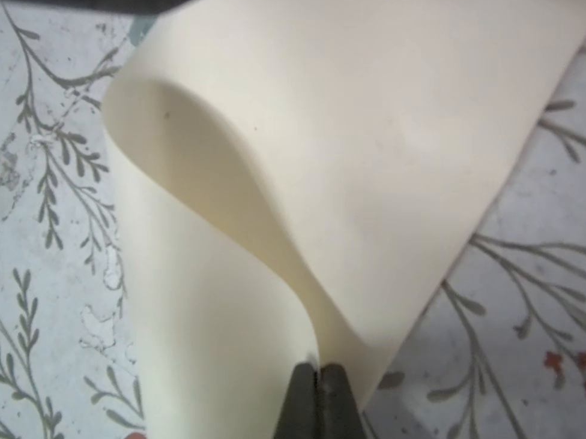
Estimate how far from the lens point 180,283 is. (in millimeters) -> 119
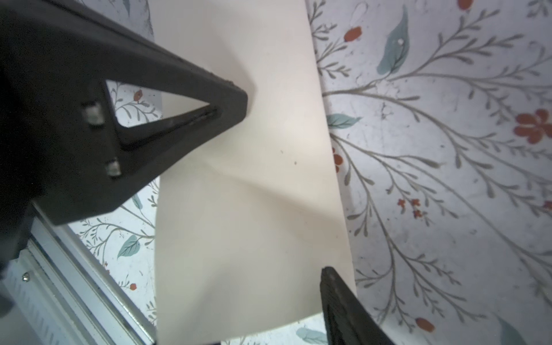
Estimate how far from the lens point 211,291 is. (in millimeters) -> 76
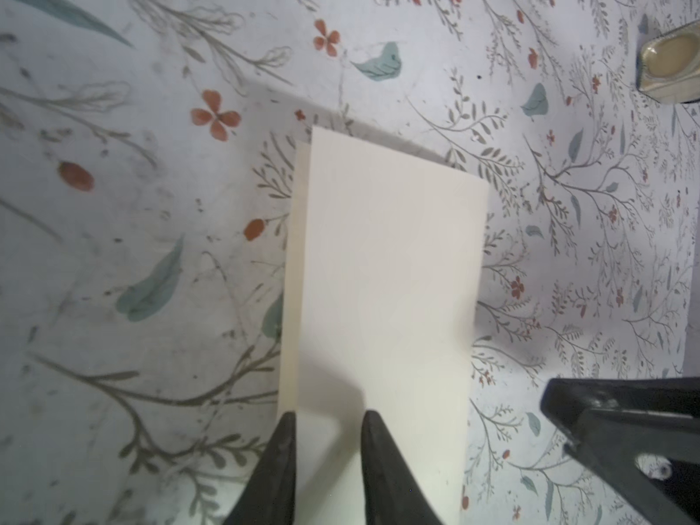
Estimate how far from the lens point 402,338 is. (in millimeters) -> 113
